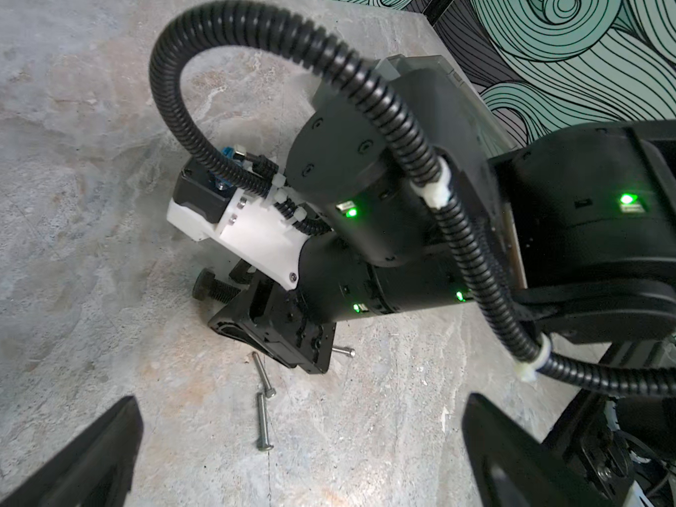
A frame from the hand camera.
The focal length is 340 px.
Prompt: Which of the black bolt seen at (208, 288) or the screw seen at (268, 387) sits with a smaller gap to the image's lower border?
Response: the screw

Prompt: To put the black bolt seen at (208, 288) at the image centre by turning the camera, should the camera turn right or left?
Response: left

